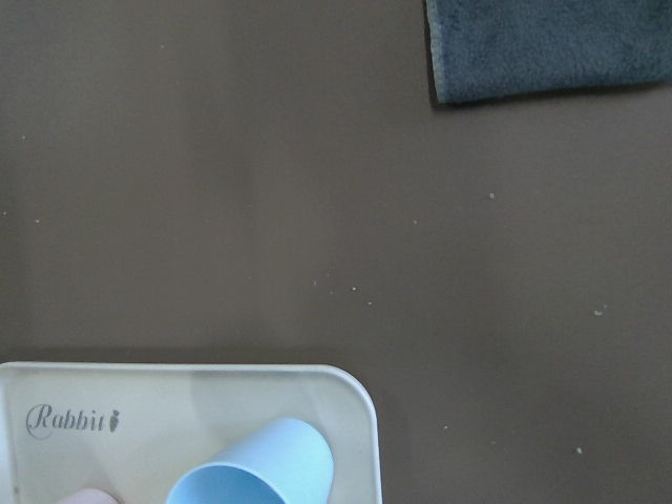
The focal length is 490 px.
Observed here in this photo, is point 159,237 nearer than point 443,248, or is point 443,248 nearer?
point 443,248

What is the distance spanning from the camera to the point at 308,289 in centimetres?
30.5

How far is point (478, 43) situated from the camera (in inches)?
10.16

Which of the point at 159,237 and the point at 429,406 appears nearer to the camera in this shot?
the point at 429,406

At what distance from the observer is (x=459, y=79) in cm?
25.9

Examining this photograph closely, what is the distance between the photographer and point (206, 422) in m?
0.33

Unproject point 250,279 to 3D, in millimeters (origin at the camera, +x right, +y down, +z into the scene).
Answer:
(-56, 19, 315)

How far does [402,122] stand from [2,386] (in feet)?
1.18

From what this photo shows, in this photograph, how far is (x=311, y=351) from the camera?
1.006ft

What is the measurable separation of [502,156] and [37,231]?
32.8 centimetres

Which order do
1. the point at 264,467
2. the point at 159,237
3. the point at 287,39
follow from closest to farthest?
1. the point at 264,467
2. the point at 287,39
3. the point at 159,237

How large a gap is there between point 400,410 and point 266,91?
0.698ft

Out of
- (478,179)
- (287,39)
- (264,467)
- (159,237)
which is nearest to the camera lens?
(264,467)

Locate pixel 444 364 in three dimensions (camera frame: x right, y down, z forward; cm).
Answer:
(6.3, 6.7, 28.5)

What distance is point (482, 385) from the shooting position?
0.28 m

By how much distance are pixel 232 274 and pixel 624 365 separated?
0.23 meters

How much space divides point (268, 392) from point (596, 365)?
0.20 m

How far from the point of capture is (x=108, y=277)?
0.34 metres

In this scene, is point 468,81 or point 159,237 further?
point 159,237

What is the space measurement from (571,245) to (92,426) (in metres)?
0.34

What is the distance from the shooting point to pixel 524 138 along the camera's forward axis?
26.5 cm

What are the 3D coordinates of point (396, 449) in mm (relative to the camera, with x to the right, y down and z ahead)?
(36, 122, 296)

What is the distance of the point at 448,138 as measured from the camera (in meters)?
0.28
